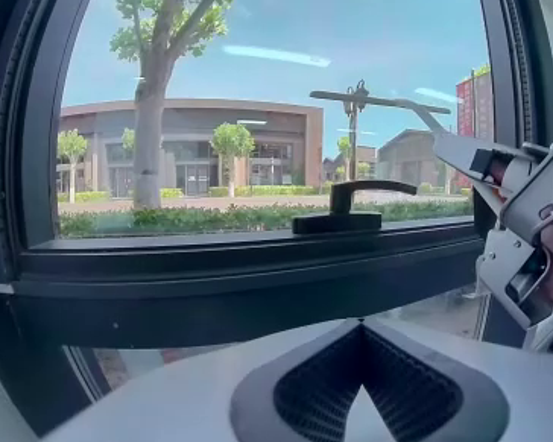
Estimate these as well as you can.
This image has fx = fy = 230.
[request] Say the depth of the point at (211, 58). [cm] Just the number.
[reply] 29.1
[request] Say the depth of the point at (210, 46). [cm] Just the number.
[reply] 28.8
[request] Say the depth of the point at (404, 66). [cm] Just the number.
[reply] 31.0
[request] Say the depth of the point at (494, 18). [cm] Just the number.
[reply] 25.2
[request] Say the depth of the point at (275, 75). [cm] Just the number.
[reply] 30.2
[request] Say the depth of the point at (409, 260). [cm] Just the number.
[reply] 24.5
